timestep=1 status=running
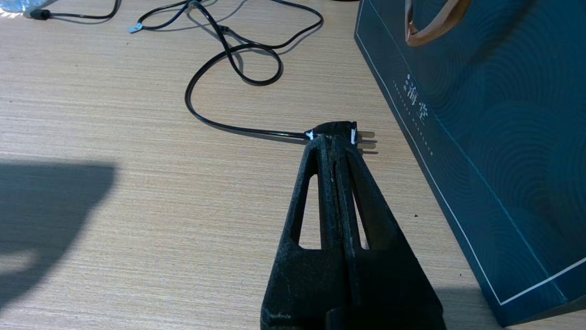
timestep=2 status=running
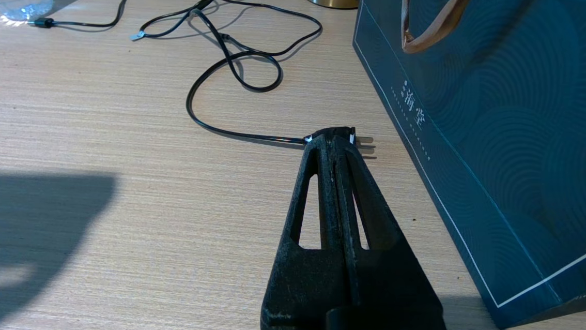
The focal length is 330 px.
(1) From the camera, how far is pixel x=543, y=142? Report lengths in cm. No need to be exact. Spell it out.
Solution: Fifteen centimetres
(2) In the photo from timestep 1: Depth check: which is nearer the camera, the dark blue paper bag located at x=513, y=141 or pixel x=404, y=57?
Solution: The dark blue paper bag located at x=513, y=141
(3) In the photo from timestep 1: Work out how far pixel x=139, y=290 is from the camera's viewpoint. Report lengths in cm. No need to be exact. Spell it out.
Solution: Twenty-one centimetres
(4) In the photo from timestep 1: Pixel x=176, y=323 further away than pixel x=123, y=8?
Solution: No
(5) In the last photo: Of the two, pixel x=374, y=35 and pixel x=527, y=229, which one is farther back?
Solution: Pixel x=374, y=35
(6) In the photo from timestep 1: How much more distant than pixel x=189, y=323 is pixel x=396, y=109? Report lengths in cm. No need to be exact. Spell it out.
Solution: Ten centimetres
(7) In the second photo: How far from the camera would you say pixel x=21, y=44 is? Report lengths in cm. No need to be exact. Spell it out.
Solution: Forty centimetres
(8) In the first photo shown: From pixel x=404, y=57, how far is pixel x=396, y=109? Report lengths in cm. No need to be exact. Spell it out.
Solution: Five centimetres
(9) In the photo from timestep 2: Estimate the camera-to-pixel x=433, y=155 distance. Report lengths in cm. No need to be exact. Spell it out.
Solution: Twenty-five centimetres
